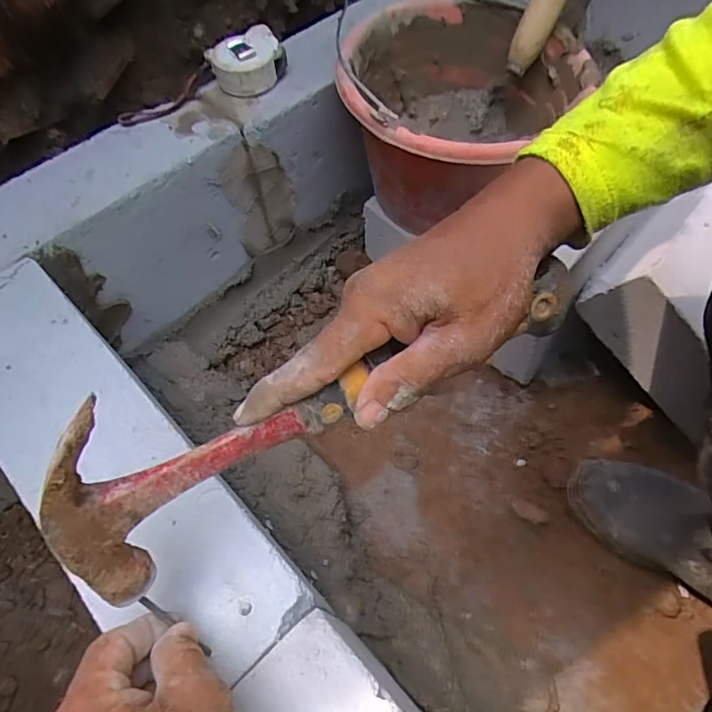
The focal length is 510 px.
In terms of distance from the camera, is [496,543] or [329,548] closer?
[329,548]

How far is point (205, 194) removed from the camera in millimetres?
524

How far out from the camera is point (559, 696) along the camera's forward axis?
46.7 centimetres

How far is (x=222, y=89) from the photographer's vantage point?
538 mm

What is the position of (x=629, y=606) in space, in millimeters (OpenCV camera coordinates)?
(260, 238, 487)

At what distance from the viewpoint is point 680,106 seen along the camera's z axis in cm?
23.7

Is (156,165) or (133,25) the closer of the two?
(156,165)

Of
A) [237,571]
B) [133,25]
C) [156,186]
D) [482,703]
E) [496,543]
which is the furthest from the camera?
[133,25]

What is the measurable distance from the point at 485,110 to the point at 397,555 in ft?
1.64

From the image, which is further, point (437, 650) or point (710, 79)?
point (437, 650)

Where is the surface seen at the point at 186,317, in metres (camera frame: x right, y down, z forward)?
(-0.202, -0.046, 0.614)

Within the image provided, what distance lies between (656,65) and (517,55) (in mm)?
331

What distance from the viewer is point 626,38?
803mm

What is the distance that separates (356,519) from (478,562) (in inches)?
5.22

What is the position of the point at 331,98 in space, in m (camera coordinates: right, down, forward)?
(-0.027, -0.282, 0.561)

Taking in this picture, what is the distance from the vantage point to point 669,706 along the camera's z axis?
450 mm

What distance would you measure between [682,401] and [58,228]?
24.37 inches

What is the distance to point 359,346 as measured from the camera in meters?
0.23

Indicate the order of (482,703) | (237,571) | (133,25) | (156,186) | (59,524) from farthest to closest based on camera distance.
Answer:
(133,25) → (156,186) → (482,703) → (237,571) → (59,524)

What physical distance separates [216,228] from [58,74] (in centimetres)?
22.3

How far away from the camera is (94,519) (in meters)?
0.22

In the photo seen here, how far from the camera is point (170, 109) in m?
0.53

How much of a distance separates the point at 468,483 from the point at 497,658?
0.17 metres
